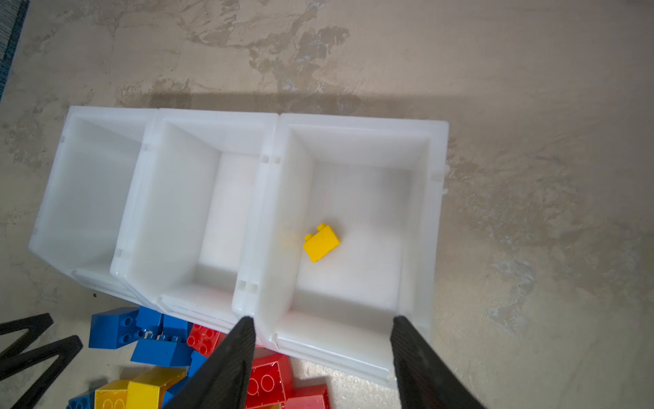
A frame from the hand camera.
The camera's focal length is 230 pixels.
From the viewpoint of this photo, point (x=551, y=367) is 7 inches away.
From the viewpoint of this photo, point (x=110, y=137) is 11 inches away.
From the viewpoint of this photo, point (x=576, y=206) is 7 inches away.
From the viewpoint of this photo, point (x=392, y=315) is 8 inches away.
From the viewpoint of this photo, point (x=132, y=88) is 13 inches away.
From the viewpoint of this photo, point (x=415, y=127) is 6 inches away.
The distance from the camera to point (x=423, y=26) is 10 inches.
